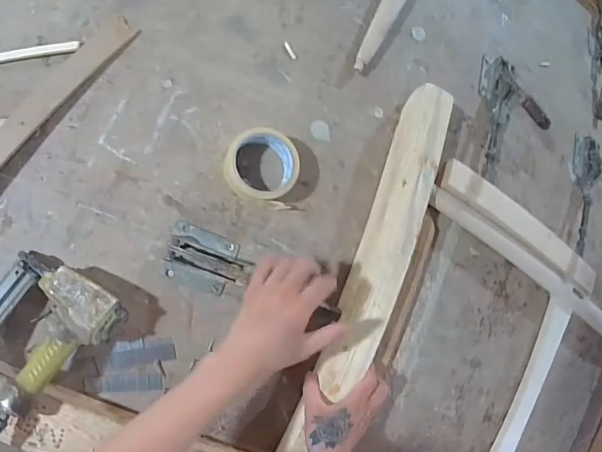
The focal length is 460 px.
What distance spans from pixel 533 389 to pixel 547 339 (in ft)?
0.315

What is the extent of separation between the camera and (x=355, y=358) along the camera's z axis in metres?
0.602

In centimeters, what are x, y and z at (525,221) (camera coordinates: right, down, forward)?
(38.9, -2.2, 71.8)

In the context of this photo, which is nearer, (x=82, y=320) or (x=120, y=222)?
(x=82, y=320)

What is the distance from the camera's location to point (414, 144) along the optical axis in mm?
650

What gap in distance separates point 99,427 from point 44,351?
0.407 ft

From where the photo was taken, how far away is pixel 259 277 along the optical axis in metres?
0.493

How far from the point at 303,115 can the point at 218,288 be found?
28.0 cm

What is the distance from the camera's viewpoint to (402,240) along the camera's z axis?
24.72 inches

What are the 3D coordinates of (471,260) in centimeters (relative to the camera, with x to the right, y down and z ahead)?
(29.5, 4.7, 74.4)

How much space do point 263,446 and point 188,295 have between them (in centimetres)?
25.1

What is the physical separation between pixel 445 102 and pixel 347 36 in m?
0.183

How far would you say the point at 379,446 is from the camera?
676 mm

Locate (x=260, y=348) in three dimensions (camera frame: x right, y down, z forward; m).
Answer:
(-0.038, 0.120, 0.440)

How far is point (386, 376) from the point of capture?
66.9 centimetres

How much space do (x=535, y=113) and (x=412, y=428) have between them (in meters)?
0.538

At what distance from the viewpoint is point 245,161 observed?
24.63 inches

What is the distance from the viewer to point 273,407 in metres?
0.625

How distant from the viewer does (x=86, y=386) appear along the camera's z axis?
1.785ft
